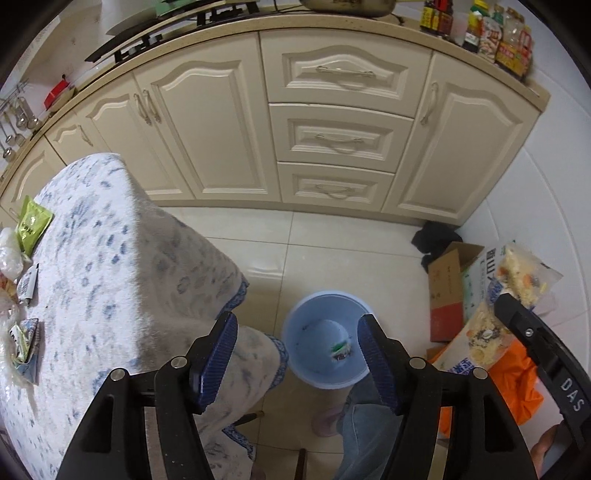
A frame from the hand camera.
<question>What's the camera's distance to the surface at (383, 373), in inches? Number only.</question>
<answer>3.0</answer>
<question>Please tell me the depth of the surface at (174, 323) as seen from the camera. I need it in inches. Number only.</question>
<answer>5.5</answer>
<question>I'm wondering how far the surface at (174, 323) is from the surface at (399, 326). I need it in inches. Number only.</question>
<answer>32.2</answer>
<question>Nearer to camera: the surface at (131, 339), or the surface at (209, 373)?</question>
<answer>surface at (209, 373)</answer>
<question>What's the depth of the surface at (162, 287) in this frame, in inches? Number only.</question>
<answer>6.6</answer>
